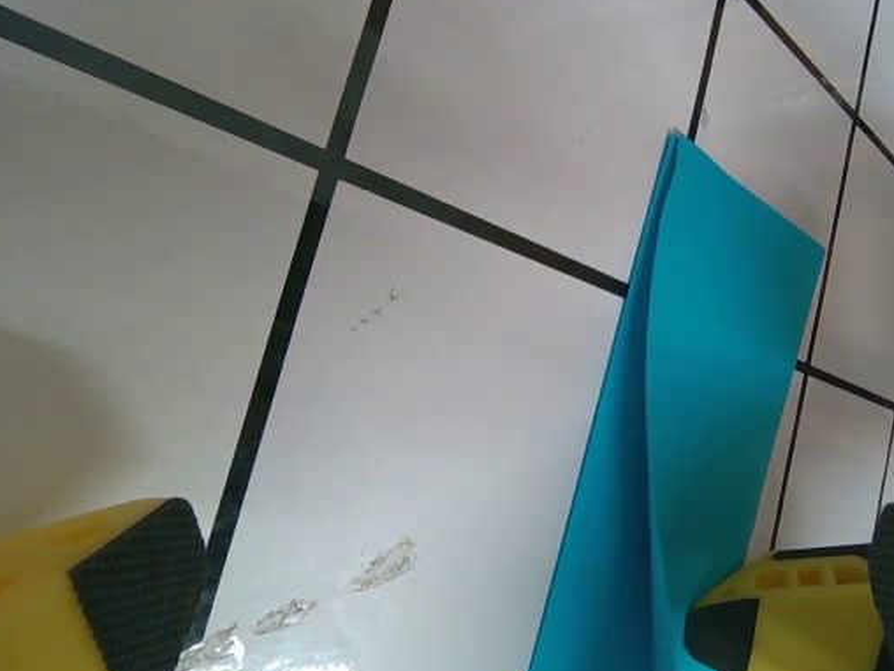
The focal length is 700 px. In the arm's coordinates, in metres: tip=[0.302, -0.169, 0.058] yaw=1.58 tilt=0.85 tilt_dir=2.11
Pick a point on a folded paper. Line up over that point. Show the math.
Folded paper: at (706, 383)
Spot straight below the gripper: (347, 449)
Offset right in the picture ≈ 0.119 m
Offset up in the picture ≈ -0.005 m (measured parallel to the ground, though from here the point appears above the landing spot)
Picture right, in the arm's axes = (cos(yaw), sin(yaw)) = (cos(1.58), sin(1.58)) = (-0.009, 1.000)
Picture up, in the arm's axes = (-sin(yaw), cos(yaw)) = (-1.000, -0.009)
Move = offset right × picture right + offset up × picture up = 0.119 × (-0.009, 1.000) + (-0.005) × (-1.000, -0.009) = (0.004, 0.119) m
Goal = tip + move = (0.302, -0.169) + (0.004, 0.119) = (0.306, -0.050) m
Distance to move = √(0.004² + 0.119²) = 0.119 m
Lined up to begin with (within 0.02 m)? 0.119 ≥ 0.02, so no
